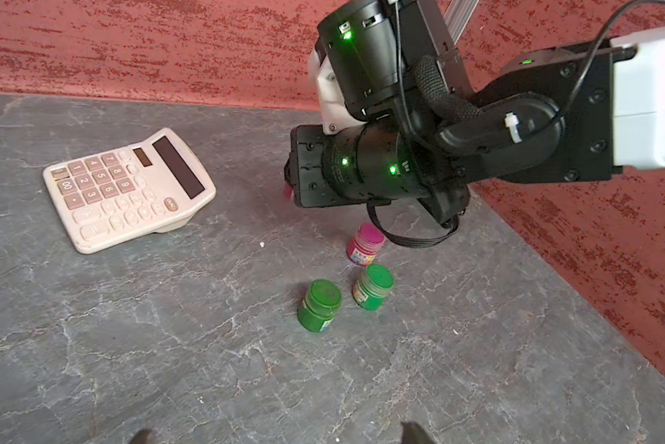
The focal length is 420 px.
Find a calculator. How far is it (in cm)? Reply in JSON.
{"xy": [124, 193], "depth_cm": 42.6}
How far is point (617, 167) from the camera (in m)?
0.204
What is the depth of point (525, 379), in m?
0.445
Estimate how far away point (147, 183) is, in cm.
44.1
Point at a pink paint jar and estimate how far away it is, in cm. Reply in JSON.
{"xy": [366, 242], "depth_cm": 47.6}
